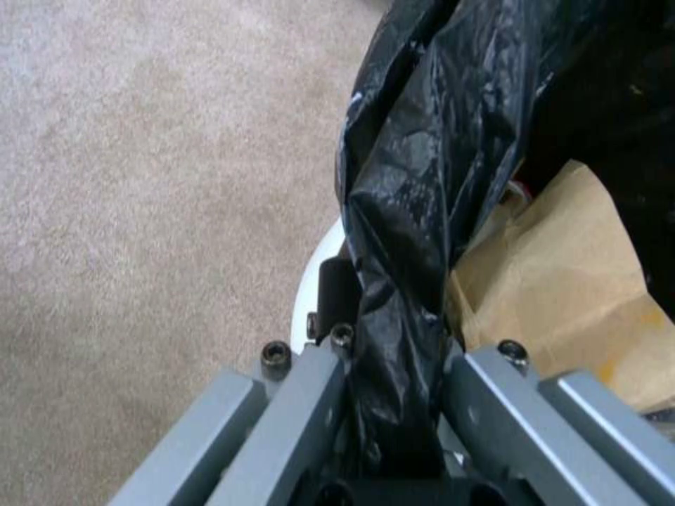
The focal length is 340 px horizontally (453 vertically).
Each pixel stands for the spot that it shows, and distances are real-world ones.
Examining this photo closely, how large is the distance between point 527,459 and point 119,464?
1.428 feet

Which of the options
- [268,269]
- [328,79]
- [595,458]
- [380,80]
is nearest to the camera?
[595,458]

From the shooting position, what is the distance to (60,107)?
533 mm

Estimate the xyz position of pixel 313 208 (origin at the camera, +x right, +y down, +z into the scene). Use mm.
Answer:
(-39, -58, 586)

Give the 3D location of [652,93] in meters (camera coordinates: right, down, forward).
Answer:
(0.137, -0.052, 0.148)

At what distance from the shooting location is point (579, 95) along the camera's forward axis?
0.519 ft

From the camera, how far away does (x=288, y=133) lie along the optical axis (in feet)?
2.104

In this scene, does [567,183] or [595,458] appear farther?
[567,183]

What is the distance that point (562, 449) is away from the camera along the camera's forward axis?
0.233ft

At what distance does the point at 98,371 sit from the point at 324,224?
1.127 ft

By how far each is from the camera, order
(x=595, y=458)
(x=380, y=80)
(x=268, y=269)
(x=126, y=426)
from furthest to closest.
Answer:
(x=268, y=269)
(x=126, y=426)
(x=380, y=80)
(x=595, y=458)

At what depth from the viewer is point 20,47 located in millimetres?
559

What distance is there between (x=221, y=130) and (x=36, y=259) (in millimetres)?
299

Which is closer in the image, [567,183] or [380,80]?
[380,80]

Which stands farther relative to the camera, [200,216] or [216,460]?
[200,216]

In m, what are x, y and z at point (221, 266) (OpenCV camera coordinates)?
(-0.168, 0.015, 0.500)

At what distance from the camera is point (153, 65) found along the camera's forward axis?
61.9 centimetres

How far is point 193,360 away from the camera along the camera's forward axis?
43.9cm

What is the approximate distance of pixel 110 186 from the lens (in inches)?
19.82

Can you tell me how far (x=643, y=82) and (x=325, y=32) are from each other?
29.33 inches

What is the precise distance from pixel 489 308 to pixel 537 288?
21 mm

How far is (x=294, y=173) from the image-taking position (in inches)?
23.88

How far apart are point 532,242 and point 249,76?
25.19 inches
